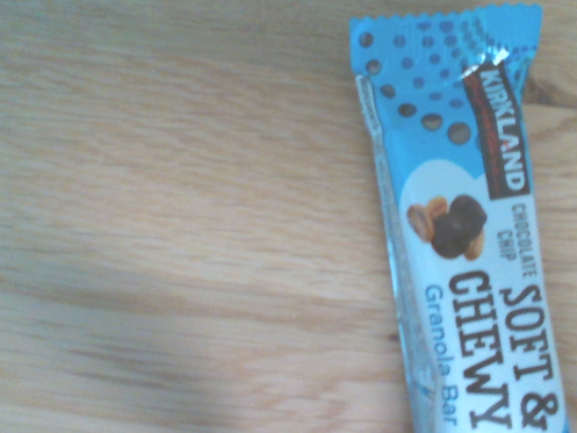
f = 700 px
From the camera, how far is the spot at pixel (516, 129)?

approximately 14.8 cm

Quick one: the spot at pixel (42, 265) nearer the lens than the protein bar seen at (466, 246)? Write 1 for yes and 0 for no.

0

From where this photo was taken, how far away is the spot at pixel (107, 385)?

approximately 16.8 cm

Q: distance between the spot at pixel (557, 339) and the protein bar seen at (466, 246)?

approximately 3.9 cm

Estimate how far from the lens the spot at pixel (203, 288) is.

approximately 16.8 cm

